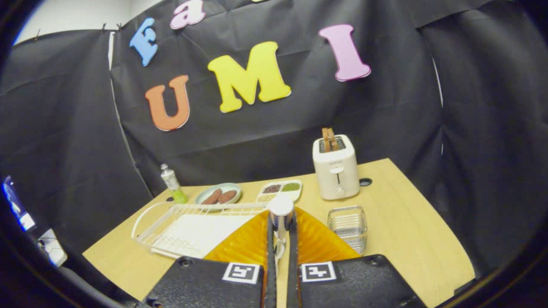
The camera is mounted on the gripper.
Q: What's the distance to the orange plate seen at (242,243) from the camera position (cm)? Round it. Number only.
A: 10
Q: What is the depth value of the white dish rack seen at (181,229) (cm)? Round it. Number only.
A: 55
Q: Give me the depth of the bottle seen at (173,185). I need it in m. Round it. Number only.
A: 0.72
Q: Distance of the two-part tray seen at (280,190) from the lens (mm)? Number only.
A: 698
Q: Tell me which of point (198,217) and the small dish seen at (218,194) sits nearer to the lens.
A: point (198,217)
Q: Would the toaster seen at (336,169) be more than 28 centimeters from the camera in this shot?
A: Yes.
